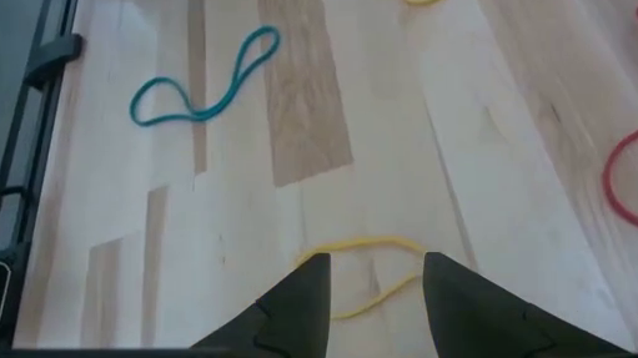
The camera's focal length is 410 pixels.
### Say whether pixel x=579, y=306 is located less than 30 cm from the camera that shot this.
Yes.

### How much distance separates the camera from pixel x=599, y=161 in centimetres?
16.4 cm.

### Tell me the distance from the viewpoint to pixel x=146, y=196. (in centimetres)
25.8 cm.

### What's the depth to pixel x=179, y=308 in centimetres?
21.4 cm.

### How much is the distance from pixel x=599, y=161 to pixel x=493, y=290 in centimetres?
12.3 cm.

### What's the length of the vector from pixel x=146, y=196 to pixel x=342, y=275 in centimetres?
14.2 cm.

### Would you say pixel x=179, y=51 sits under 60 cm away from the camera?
Yes.

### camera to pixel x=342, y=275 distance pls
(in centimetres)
18.7 cm.

